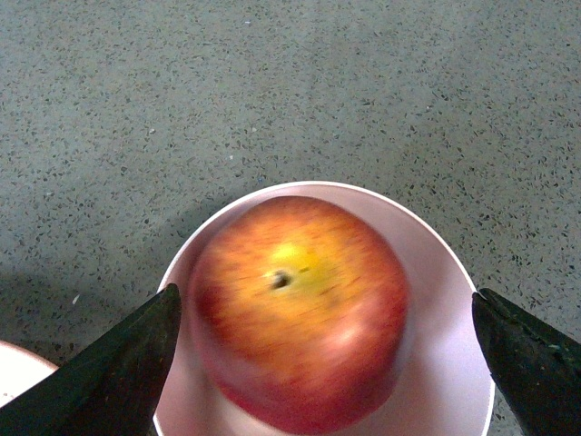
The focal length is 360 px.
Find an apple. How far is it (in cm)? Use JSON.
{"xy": [297, 297], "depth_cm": 9.5}
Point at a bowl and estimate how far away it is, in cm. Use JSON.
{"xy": [437, 391], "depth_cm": 11.6}
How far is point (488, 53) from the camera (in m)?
0.24
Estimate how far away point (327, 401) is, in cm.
9.3
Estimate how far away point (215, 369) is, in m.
0.10
